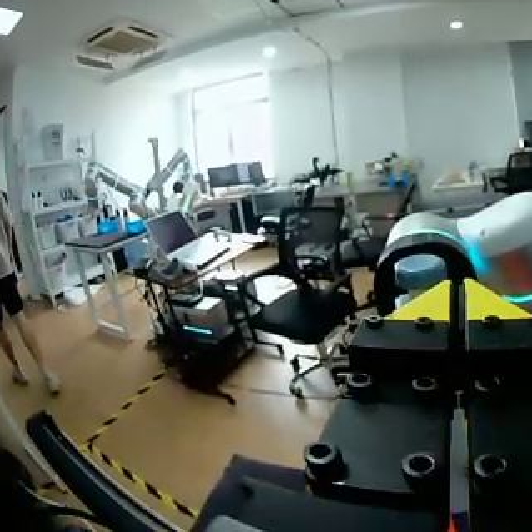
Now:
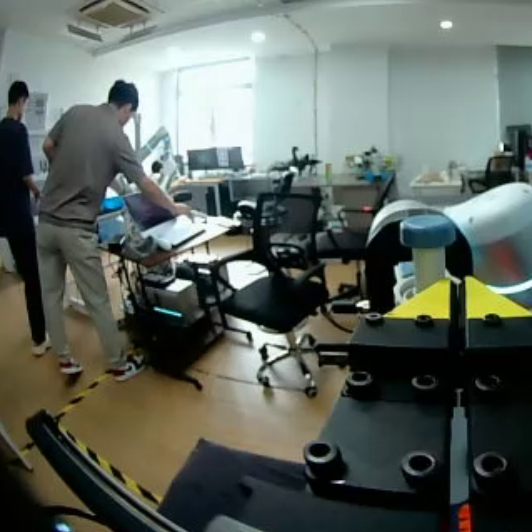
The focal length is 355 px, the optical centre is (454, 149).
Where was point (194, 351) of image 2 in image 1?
[226, 366]
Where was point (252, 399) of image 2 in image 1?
[286, 410]
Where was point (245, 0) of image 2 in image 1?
[253, 18]
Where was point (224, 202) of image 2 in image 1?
[248, 217]
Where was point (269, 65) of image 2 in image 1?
[282, 79]
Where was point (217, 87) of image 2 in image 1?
[233, 104]
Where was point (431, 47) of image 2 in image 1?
[443, 48]
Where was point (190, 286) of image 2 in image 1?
[219, 303]
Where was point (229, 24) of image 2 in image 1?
[239, 42]
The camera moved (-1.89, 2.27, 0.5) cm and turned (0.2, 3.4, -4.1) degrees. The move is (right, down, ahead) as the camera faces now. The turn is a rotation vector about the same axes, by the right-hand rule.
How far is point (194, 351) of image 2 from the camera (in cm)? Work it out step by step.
Same point in image 1: (226, 366)
Lens distortion: too large to triangulate
Estimated depth: about 138.6 cm
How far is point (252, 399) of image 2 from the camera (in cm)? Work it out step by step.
Same point in image 1: (286, 410)
Lens distortion: too large to triangulate
Estimated depth: about 115.8 cm
